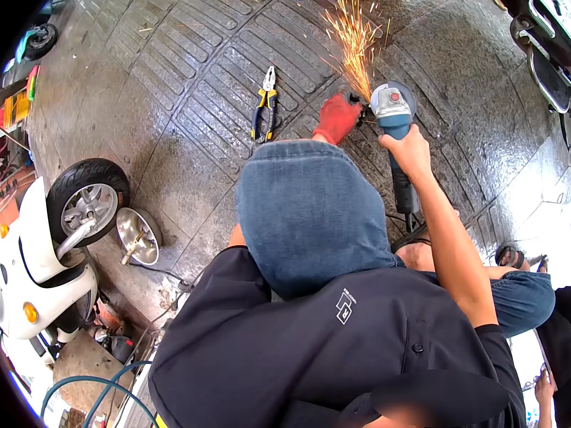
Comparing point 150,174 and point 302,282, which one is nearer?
point 302,282

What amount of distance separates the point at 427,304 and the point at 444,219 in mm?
144

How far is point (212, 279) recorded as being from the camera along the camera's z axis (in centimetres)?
22.9

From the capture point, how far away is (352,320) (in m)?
0.191

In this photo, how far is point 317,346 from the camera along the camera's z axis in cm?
15.8

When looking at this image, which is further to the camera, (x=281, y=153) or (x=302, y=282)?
(x=302, y=282)

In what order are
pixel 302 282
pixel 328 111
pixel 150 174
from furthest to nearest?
pixel 150 174
pixel 328 111
pixel 302 282

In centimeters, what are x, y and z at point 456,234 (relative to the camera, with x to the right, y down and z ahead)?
(26.2, 3.3, 26.2)

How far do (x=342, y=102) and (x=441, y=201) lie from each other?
0.255m

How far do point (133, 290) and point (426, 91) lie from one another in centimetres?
153.4

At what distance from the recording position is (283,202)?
15.5 cm

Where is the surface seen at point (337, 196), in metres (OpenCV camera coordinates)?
(0.036, -0.012, 0.151)

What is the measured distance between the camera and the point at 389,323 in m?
0.193

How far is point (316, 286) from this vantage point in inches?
8.47

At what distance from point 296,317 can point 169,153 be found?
2.174 feet

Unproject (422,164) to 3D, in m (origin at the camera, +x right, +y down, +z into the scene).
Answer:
(0.235, -0.087, 0.320)

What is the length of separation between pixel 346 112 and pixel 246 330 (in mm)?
379

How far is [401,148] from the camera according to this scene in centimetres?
34.8

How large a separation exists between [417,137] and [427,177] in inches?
3.67

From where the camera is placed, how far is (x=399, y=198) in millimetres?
404

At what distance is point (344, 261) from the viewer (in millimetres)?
189

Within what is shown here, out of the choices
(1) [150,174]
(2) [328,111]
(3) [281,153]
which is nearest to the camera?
(3) [281,153]
